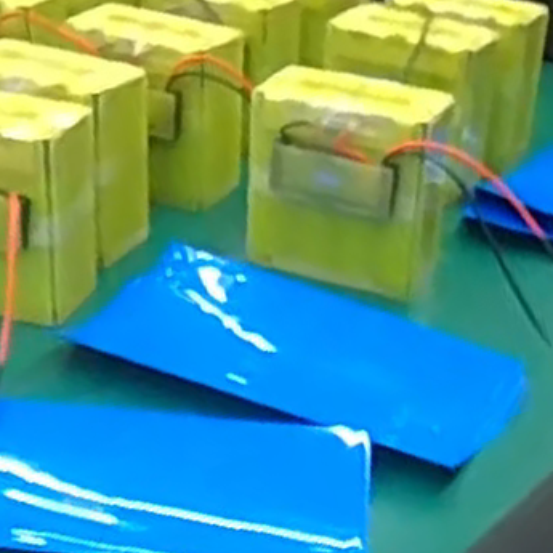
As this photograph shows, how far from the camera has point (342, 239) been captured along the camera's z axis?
0.91m

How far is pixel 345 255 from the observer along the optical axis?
91.9cm

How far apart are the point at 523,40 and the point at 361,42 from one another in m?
0.16

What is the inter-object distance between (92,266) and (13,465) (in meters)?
0.24

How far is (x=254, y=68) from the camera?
111.5cm

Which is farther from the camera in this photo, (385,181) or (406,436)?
(385,181)

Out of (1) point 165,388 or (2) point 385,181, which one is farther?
(2) point 385,181

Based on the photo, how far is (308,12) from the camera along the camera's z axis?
1201 millimetres

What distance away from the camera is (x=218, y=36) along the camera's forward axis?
103.0 cm

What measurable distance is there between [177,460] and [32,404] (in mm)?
103

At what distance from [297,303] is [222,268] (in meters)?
0.08

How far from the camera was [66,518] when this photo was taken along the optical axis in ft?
2.26

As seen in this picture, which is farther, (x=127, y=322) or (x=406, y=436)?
(x=127, y=322)

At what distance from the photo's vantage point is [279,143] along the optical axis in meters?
0.90

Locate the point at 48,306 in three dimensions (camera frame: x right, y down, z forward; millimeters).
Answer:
(-162, 22, 853)

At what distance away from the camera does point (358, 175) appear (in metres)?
0.89

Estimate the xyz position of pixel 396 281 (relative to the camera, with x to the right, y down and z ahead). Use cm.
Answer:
(9.3, 0.4, 91.9)

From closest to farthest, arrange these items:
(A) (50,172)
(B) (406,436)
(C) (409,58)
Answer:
(B) (406,436) → (A) (50,172) → (C) (409,58)

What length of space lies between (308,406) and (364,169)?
19.9cm

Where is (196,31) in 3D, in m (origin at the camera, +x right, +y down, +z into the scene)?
(-0.067, -0.205, 1.015)

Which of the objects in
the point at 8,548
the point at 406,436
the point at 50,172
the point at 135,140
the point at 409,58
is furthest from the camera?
the point at 409,58

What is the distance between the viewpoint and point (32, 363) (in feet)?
2.62

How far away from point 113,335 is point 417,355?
0.21 meters
